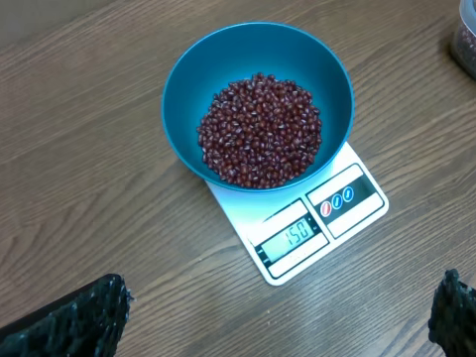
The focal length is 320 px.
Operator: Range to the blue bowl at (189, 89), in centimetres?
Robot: 31.3cm from the camera.
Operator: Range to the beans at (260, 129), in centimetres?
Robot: 32.1cm from the camera.
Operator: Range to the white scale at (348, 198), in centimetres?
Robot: 34.1cm from the camera.
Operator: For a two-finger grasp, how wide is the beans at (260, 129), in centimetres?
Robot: It measures about 12.6cm.
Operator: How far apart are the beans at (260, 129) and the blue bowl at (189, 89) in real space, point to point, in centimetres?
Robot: ~7.8cm
